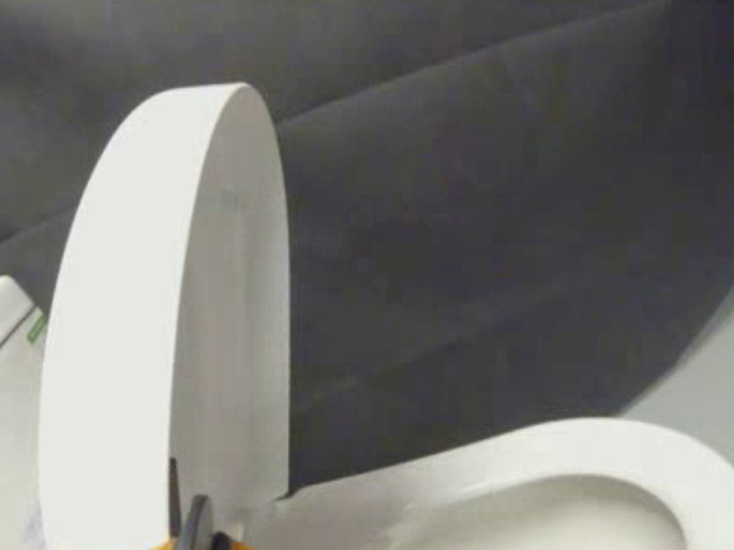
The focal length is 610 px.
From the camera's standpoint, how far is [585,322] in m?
0.830

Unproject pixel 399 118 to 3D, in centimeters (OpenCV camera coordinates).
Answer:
(4.3, -19.6, 66.1)

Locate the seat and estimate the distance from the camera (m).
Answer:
(691, 534), 0.310 m

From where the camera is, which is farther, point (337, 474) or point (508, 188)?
point (337, 474)

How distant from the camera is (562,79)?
69.5cm

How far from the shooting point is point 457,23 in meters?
0.641

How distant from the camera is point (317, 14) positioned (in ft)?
1.966

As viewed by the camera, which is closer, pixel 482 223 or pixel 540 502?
pixel 540 502

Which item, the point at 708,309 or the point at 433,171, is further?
the point at 708,309

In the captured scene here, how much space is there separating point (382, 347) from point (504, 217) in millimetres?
234

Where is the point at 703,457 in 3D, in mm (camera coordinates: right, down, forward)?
(243, 134, 364)

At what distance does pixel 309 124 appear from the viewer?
0.638 metres

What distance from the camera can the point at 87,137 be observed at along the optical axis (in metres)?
0.585

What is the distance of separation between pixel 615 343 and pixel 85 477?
34.05 inches

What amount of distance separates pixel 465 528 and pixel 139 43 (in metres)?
0.601

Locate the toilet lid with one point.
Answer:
[163, 326]

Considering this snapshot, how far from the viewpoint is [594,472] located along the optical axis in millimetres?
407

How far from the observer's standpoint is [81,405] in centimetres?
12.2

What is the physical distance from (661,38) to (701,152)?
0.641 feet
